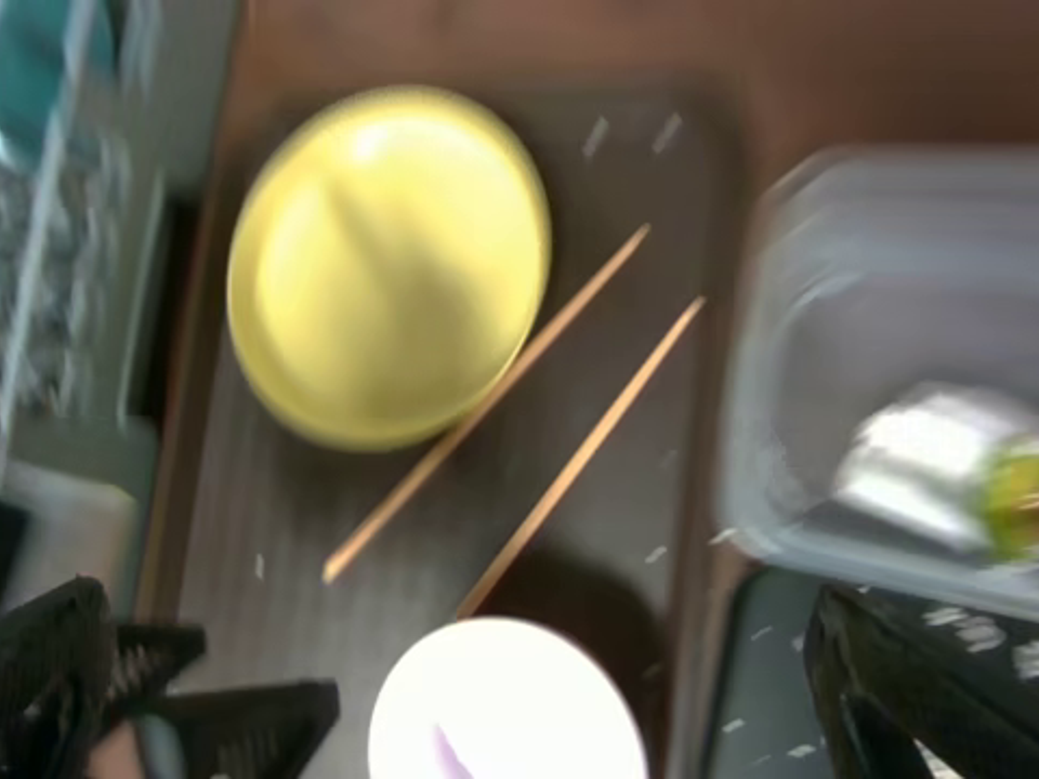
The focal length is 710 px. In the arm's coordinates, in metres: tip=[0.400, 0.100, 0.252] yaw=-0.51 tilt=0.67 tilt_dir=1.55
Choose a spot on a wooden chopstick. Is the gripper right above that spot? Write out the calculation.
Wooden chopstick: at (641, 377)
Spot straight below the gripper: (639, 536)
Error right in the image ≈ 0.004 m
Error up in the image ≈ 0.075 m
Image right, in the arm's axes = (cos(yaw), sin(yaw)) = (cos(-0.51), sin(-0.51)) = (0.873, -0.488)
Image up, in the arm's axes = (-sin(yaw), cos(yaw)) = (0.488, 0.873)
Move = error right · image right + error up · image up = 0.004 · (0.873, -0.488) + 0.075 · (0.488, 0.873) = (0.040, 0.064) m
New position = tip + move = (0.400, 0.100) + (0.040, 0.064) = (0.440, 0.164) m
Length of the move = √(0.040² + 0.064²) = 0.075 m
Lined up (within 0.02 m)? 0.075 ≥ 0.02, so no
